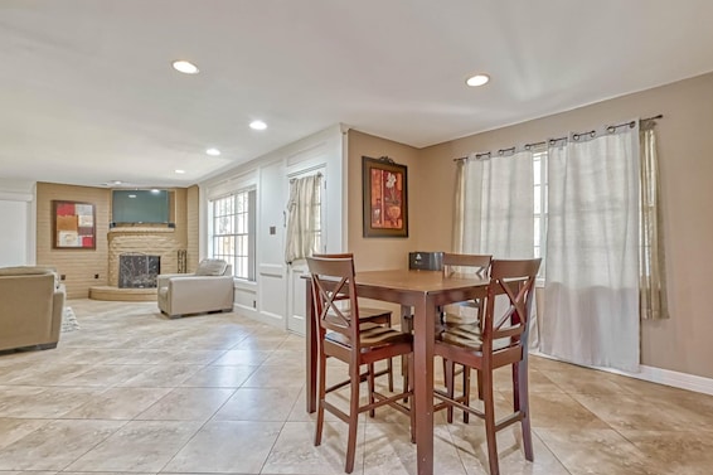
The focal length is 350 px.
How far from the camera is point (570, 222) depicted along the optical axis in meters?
3.11

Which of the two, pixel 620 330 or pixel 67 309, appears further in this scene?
pixel 67 309

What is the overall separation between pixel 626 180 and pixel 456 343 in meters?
2.25

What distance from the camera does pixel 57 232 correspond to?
7144 mm

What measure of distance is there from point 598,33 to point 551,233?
1685 mm

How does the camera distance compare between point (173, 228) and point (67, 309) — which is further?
point (173, 228)

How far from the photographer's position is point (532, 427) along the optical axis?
2.01 meters

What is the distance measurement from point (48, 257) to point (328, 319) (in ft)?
25.8

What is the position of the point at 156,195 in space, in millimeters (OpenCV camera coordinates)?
(-4302, -884, 7608)

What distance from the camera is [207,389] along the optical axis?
257 centimetres

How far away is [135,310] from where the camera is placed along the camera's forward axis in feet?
19.3

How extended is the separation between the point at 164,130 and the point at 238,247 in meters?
2.33

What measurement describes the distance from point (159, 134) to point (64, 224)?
5003 millimetres

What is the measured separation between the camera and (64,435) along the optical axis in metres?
1.93

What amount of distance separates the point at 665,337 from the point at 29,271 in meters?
5.75

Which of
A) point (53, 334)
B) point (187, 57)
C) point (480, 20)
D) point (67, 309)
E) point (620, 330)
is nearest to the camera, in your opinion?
point (480, 20)

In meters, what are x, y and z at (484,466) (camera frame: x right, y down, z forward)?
(0.62, 1.10, 1.64)

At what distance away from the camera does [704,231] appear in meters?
2.53

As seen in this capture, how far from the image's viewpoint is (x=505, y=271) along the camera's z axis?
1.53m

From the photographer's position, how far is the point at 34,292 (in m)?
3.49

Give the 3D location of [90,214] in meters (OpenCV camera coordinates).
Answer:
(-5.64, -0.47, 7.47)

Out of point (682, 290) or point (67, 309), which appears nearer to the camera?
point (682, 290)

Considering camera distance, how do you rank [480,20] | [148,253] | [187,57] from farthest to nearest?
1. [148,253]
2. [187,57]
3. [480,20]
